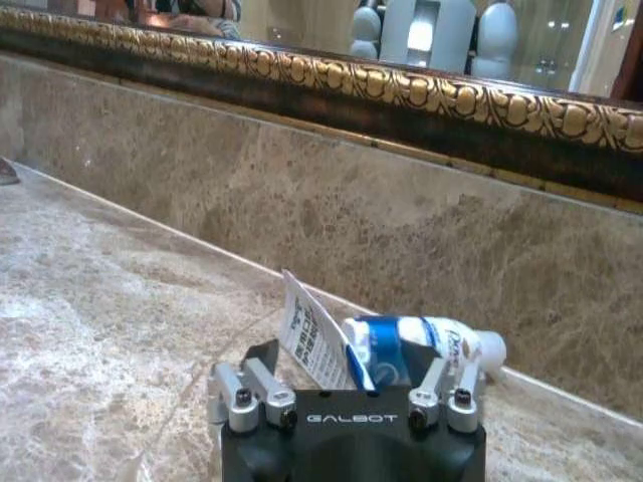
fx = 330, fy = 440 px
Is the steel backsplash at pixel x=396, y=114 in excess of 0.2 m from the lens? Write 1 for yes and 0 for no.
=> I don't see a steel backsplash.
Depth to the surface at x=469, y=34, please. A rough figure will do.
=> 0.98 m.
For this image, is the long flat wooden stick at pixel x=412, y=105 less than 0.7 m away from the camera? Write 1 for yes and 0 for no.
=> I can't find the long flat wooden stick in this picture.
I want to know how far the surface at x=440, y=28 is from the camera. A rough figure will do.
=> 0.97 m.
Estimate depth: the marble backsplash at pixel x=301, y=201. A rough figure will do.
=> 0.35 m.
